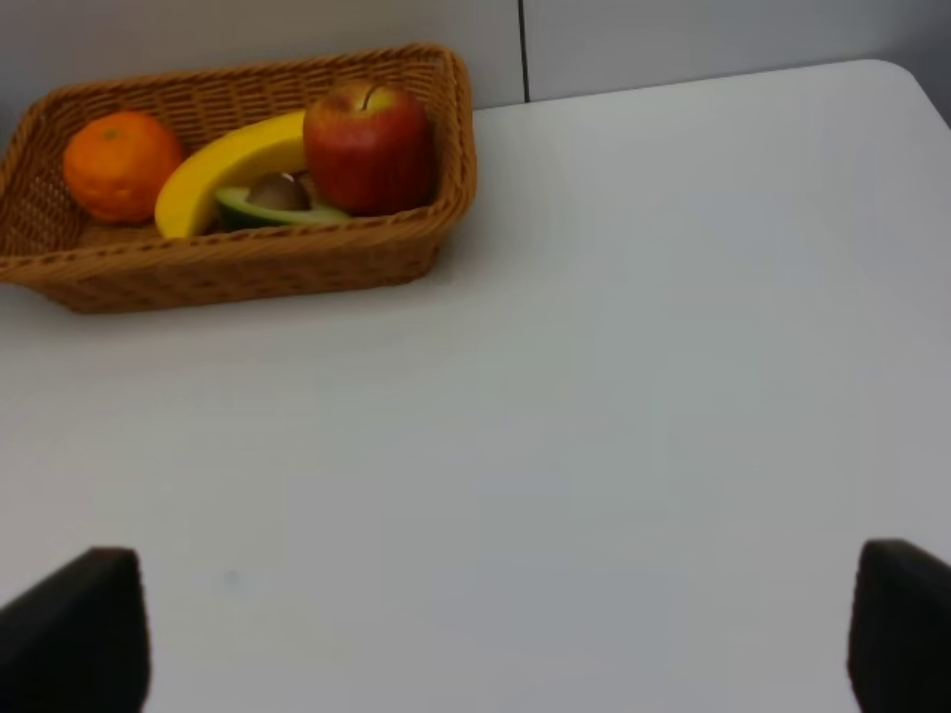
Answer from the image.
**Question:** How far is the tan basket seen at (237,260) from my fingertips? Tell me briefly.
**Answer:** The separation between the fingertips and the tan basket seen at (237,260) measures 15.7 in.

